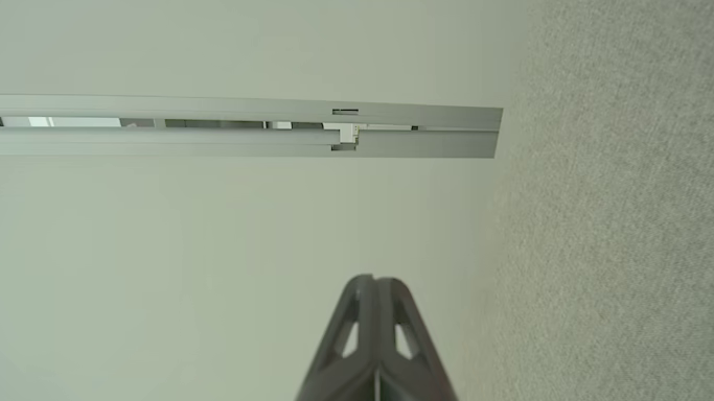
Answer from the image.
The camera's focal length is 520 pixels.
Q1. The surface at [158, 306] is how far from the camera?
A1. Estimated at 0.572 metres.

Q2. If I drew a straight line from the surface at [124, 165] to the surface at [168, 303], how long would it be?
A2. It's about 0.157 metres.

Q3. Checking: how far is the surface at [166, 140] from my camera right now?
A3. The surface at [166, 140] sits about 0.543 metres away.

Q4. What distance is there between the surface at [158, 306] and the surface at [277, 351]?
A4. Best guess: 0.144 metres.

